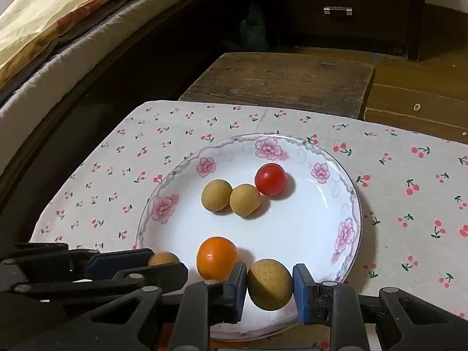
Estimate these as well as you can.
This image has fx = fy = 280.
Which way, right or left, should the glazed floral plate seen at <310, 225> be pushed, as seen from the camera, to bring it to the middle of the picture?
left
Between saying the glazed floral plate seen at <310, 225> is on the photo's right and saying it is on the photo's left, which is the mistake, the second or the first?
the second
